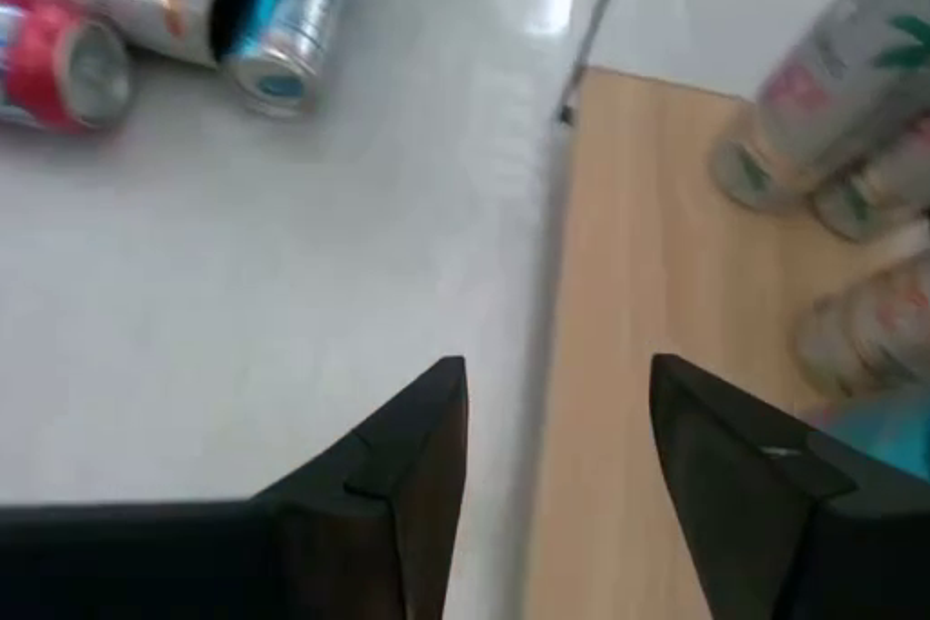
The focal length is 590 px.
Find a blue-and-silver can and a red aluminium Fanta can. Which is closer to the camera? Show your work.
Blue-and-silver can: at (276, 58), depth ≈ 31.1 cm
Red aluminium Fanta can: at (26, 64), depth ≈ 27.7 cm
Comparison: 27.7 < 31.1
Closer: red aluminium Fanta can
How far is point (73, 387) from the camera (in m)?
0.290
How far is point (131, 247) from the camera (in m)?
0.317
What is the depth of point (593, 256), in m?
0.301
